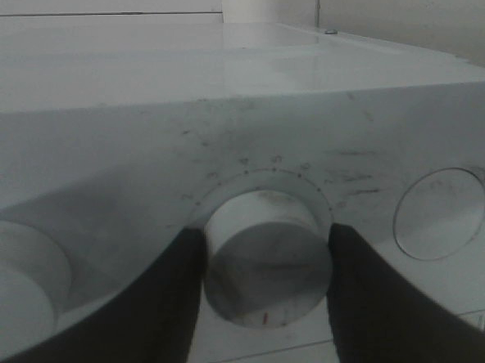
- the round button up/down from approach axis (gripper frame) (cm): 0.2 up
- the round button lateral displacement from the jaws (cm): 6.1 right
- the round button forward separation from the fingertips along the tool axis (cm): 2.1
